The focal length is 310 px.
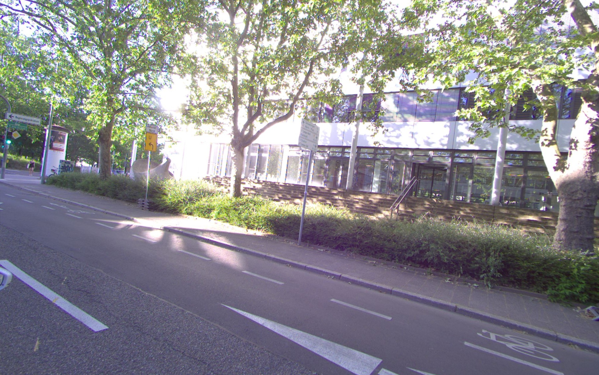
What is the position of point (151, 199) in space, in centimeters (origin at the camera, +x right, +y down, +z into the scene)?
(-642, 15, 1320)

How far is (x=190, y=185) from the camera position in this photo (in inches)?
519

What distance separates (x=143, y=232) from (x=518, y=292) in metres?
9.47

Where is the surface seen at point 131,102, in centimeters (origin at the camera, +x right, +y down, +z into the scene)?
(-982, -519, 1785)

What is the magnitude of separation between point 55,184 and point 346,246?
19300 mm

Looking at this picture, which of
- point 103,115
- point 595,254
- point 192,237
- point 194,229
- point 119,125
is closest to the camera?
point 595,254

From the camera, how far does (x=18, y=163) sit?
3774 cm

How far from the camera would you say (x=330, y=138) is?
23.6 meters

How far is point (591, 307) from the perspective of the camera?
19.4 feet

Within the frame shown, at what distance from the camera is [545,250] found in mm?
6560

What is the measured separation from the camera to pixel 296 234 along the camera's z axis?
962 cm

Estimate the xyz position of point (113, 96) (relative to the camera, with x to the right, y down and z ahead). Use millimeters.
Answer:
(-9302, -4734, 15242)

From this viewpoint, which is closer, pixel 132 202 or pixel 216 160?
pixel 132 202

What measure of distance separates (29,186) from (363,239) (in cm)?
1943

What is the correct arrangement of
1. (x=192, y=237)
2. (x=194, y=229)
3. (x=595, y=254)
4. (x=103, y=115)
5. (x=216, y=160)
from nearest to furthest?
(x=595, y=254), (x=192, y=237), (x=194, y=229), (x=103, y=115), (x=216, y=160)

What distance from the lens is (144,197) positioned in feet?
45.5

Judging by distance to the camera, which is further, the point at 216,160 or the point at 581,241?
the point at 216,160

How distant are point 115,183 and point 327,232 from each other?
11.7 meters

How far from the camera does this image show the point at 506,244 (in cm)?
681

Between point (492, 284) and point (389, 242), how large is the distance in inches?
98.4

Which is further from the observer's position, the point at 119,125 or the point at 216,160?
the point at 216,160

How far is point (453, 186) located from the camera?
19.2 metres

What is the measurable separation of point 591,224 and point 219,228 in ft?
32.2
